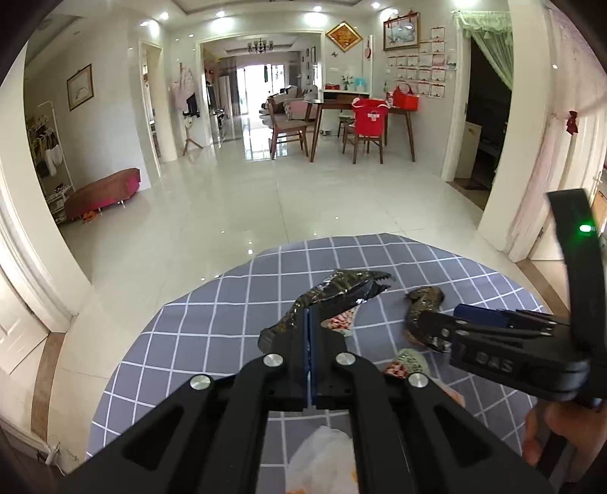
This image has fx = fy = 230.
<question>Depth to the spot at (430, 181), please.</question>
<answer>213.2 centimetres</answer>
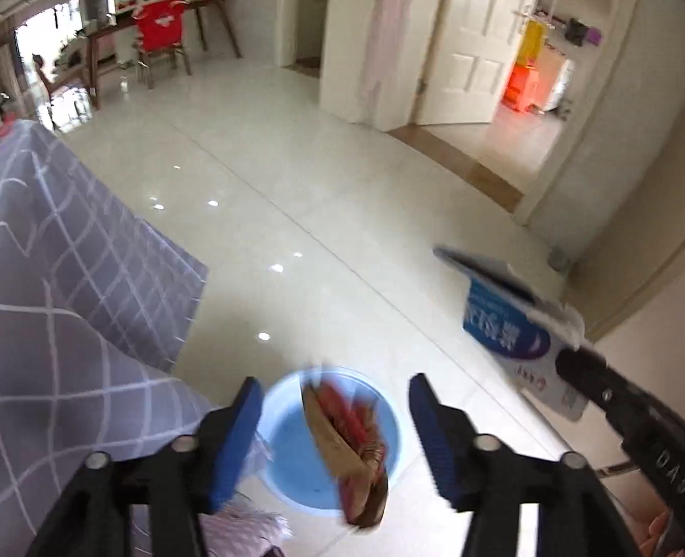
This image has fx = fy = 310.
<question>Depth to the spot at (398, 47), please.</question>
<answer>110.1 centimetres</answer>
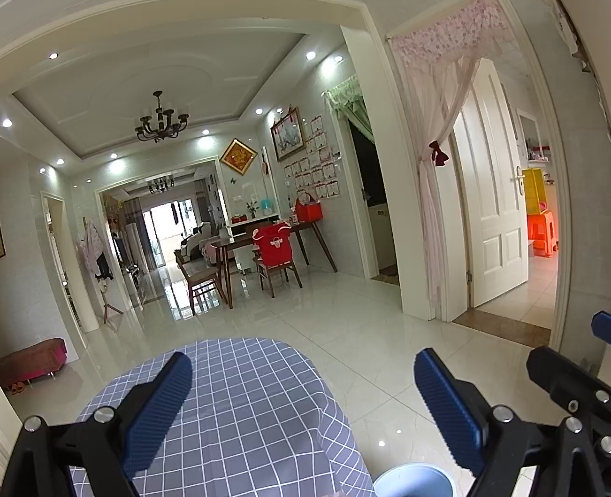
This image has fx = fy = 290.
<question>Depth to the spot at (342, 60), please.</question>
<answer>235.6 centimetres</answer>
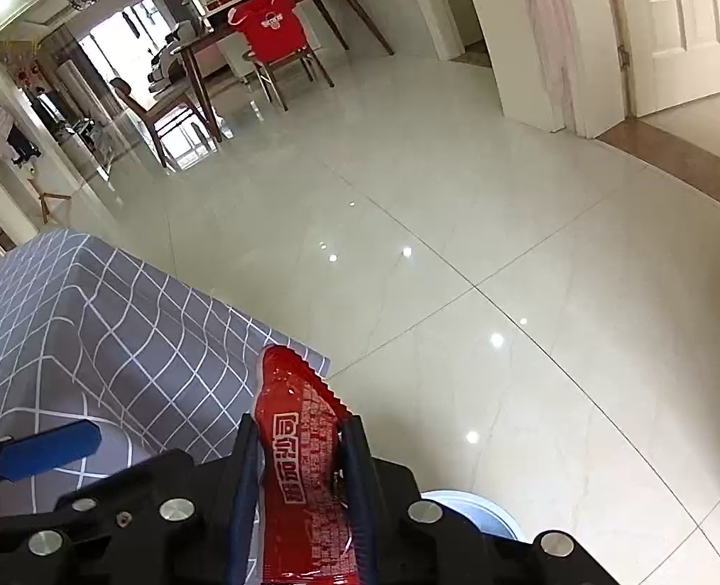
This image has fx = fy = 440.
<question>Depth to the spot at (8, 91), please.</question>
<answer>280.1 centimetres</answer>
